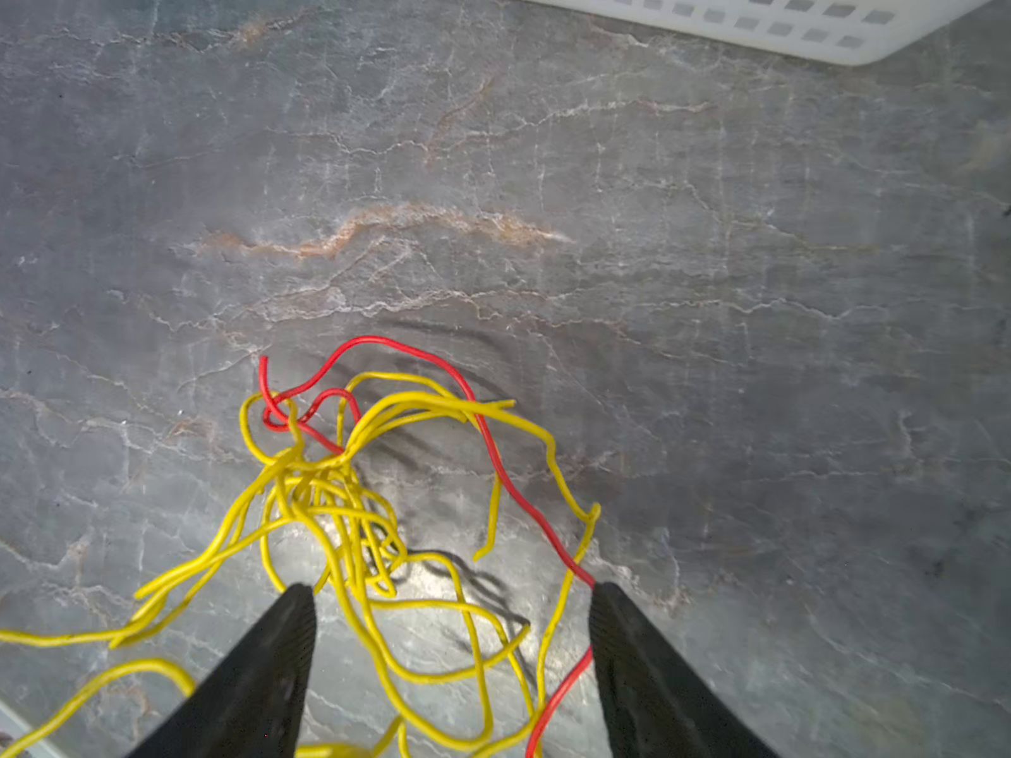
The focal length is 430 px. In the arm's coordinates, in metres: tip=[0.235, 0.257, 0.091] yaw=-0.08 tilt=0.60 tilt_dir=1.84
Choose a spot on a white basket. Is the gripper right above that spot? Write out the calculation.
White basket: at (851, 33)
Where the gripper would land: (490, 520)
Offset right in the picture ~ 0.118 m
Offset up in the picture ~ 0.148 m
Picture right, in the arm's axes = (cos(yaw), sin(yaw)) = (cos(-0.08), sin(-0.08)) = (0.997, -0.080)
Picture up, in the arm's axes = (-sin(yaw), cos(yaw)) = (0.080, 0.997)
Move = offset right * picture right + offset up * picture up = 0.118 * (0.997, -0.080) + 0.148 * (0.080, 0.997) = (0.129, 0.138) m
New position = tip + move = (0.235, 0.257) + (0.129, 0.138) = (0.364, 0.395) m
Length of the move = sqrt(0.129**2 + 0.138**2) = 0.189 m
Lined up (within 0.02 m)? 0.189 >= 0.02, so no
